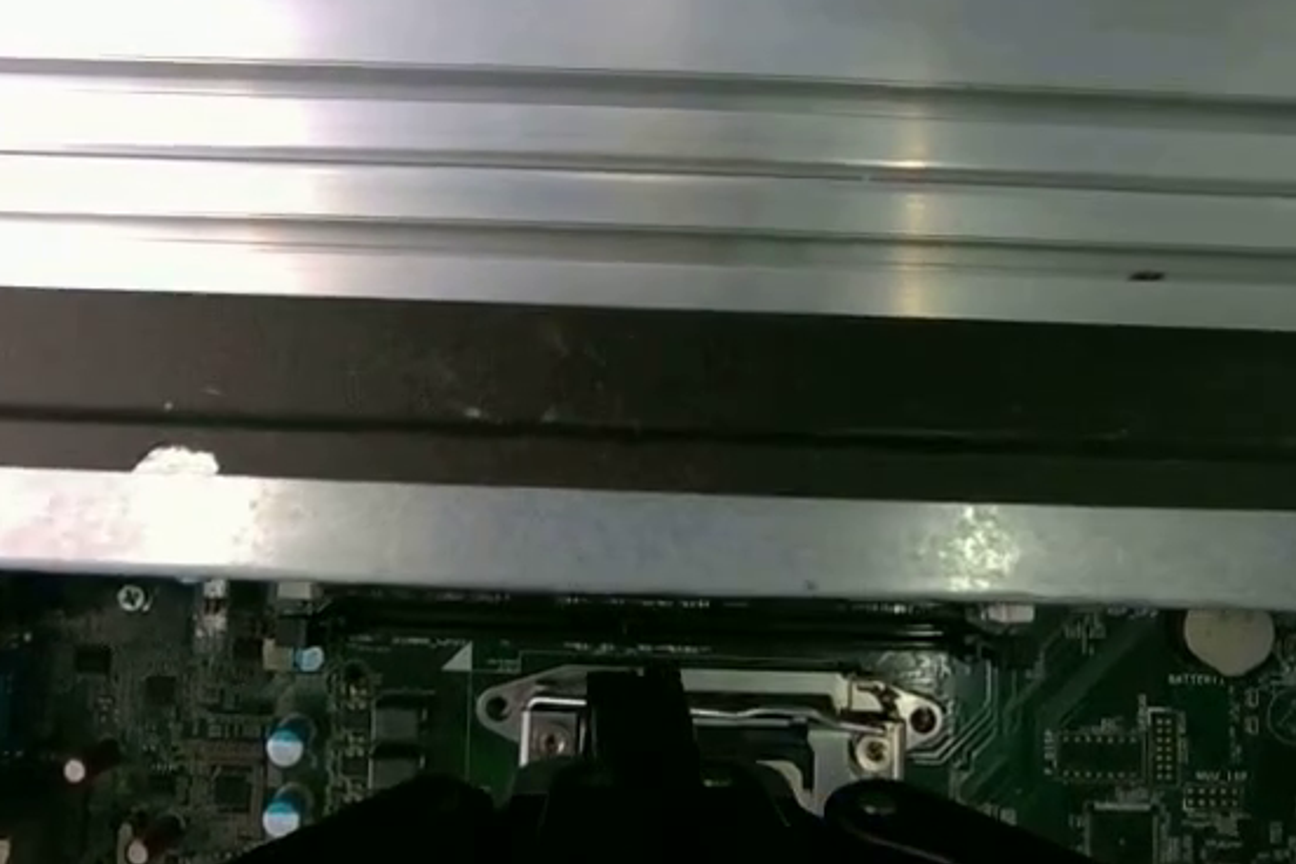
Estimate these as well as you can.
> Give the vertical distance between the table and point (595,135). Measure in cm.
0.0
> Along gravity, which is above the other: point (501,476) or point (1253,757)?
point (501,476)
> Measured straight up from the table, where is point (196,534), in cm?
17.8
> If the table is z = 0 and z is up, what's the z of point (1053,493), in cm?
17.9
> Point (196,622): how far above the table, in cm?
3.2
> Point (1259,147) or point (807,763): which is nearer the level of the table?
point (1259,147)
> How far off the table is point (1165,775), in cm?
3.5
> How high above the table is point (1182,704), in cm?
3.4
